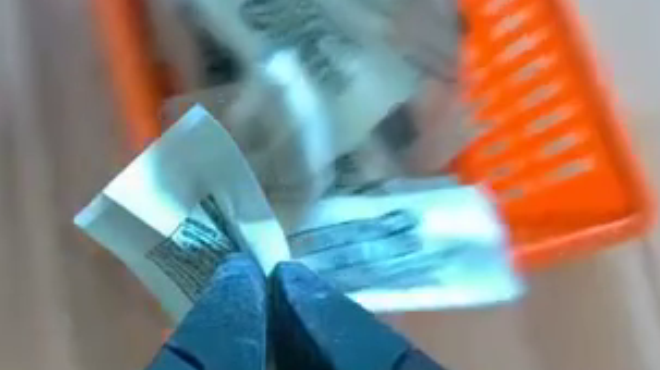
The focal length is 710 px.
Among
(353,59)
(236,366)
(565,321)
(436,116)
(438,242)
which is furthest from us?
(565,321)

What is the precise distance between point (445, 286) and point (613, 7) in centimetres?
14.9

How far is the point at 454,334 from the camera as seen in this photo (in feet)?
0.727

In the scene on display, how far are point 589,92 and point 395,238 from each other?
62mm

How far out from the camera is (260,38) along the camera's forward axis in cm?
17.6

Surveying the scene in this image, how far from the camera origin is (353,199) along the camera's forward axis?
0.175m

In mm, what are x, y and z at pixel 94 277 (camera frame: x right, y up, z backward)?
(-69, -27, -201)

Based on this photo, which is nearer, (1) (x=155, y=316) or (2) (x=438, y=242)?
(2) (x=438, y=242)

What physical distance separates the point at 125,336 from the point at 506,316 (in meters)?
0.114

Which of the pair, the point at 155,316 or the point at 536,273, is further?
the point at 536,273

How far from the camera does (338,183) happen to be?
0.181 metres

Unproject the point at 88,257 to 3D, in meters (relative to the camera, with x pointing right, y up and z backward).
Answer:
(-0.071, -0.022, -0.201)

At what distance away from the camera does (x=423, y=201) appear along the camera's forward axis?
172mm

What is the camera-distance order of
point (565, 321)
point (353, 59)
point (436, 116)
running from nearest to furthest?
point (353, 59), point (436, 116), point (565, 321)

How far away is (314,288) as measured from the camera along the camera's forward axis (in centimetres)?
9.6

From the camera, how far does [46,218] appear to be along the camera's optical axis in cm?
20.1

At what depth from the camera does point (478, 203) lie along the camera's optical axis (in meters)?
0.172

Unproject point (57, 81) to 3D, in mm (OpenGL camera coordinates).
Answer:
(-85, 33, -211)

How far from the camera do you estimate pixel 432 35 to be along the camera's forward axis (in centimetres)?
20.4

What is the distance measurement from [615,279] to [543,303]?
25 mm

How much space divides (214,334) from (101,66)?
158 mm

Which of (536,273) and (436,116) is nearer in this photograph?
(436,116)

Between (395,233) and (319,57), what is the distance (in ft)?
0.160
